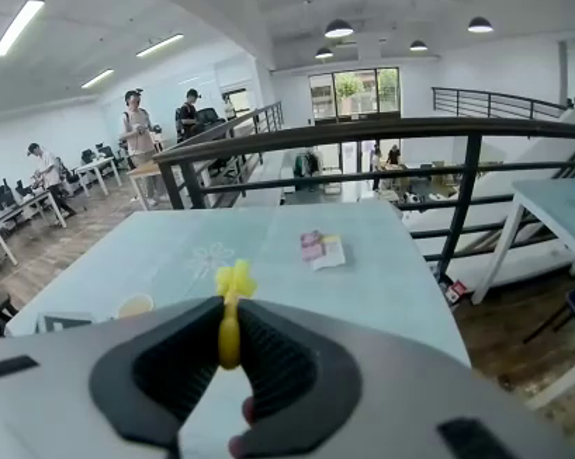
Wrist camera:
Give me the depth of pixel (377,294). Roughly 47.9 cm from the viewpoint.
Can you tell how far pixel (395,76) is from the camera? Depth: 526.0 cm.
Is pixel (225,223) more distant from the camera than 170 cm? No
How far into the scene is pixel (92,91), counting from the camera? Estimated at 352.9 cm.
